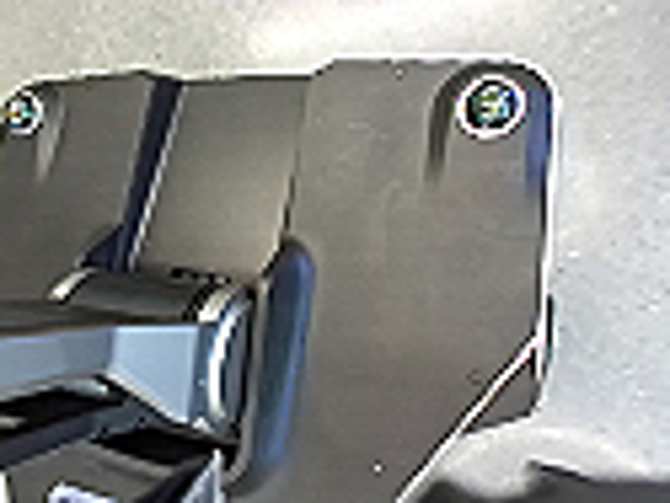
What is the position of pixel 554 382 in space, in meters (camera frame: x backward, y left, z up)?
(-0.655, -0.287, -0.173)

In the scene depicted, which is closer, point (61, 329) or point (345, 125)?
point (61, 329)

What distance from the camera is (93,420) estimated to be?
11.45 inches

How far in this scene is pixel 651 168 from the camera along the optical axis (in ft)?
2.10

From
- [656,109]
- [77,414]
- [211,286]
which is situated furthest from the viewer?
[656,109]

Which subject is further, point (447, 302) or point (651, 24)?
point (651, 24)

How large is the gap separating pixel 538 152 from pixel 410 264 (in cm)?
13.9

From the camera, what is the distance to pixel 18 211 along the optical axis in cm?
55.8

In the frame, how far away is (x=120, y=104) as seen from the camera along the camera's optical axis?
1.794 ft

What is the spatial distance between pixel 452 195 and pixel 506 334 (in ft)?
0.40

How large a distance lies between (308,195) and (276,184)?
0.07 metres

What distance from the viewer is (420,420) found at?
391mm

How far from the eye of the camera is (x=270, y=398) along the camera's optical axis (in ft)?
1.33

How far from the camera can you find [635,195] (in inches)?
25.33

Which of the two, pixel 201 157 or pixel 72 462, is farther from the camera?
pixel 201 157

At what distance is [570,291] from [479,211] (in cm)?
31.4

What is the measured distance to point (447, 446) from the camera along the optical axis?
0.38m

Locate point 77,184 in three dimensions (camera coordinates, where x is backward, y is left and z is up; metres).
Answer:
(-0.540, 0.296, 0.077)

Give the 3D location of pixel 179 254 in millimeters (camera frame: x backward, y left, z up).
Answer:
(-517, 169, -3)

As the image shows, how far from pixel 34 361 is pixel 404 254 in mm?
288

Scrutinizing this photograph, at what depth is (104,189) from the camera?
1.731ft

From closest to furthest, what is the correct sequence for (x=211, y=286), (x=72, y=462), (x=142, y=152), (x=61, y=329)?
1. (x=61, y=329)
2. (x=211, y=286)
3. (x=72, y=462)
4. (x=142, y=152)

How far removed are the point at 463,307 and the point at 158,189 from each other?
1.178ft
